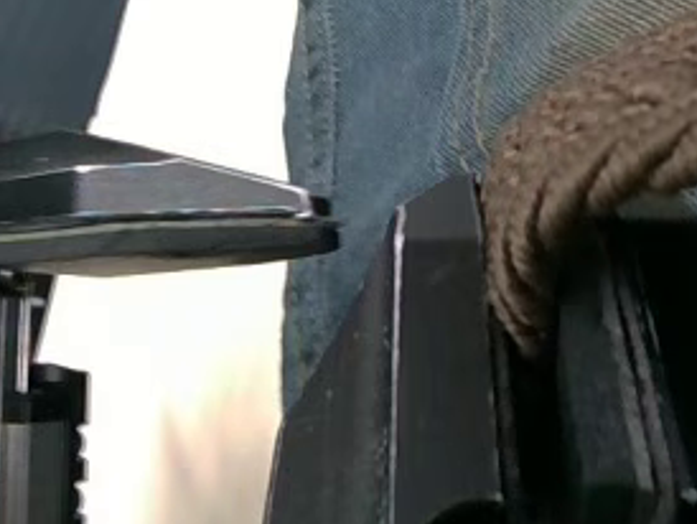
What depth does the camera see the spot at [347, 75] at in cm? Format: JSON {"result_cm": 25.0}
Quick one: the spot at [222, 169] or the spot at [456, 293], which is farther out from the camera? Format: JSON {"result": "spot at [222, 169]"}
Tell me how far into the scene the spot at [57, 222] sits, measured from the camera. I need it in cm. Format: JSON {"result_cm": 16.4}
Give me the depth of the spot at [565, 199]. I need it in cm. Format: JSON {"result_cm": 6.7}
